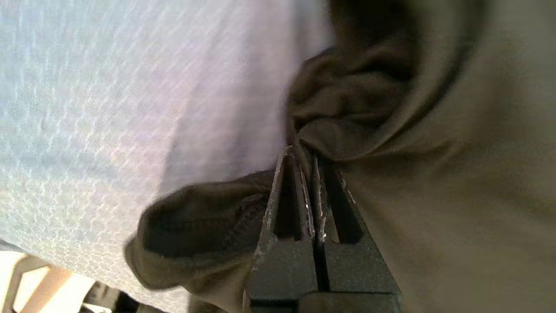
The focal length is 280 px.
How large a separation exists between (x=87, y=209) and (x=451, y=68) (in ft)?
0.603

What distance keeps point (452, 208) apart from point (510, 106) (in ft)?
0.178

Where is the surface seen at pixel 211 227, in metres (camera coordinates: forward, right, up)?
(0.142, -0.034, -0.034)

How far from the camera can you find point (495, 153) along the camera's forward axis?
13.3cm

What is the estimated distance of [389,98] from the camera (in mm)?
128

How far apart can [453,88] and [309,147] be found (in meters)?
0.068

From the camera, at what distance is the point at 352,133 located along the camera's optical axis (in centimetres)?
13.1

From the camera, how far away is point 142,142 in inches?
5.35

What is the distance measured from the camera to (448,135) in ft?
0.434

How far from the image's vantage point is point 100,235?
14.8 centimetres

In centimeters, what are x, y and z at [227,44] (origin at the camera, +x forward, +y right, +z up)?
(12.9, -2.4, 5.3)

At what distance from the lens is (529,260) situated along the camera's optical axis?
0.484 feet

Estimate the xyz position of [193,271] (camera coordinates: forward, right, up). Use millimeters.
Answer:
(140, -43, -56)

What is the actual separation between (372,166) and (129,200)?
12.3 cm

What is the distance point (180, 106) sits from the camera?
13.5cm

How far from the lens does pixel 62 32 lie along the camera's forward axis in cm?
12.2

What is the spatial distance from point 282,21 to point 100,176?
114 mm
